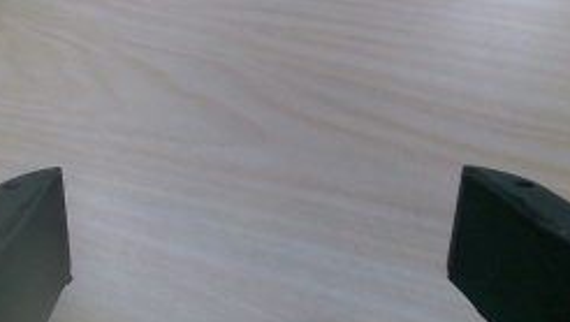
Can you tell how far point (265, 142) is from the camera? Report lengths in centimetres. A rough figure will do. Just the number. 18
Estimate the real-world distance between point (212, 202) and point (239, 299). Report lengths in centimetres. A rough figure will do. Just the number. 3
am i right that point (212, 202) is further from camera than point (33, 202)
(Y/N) Y
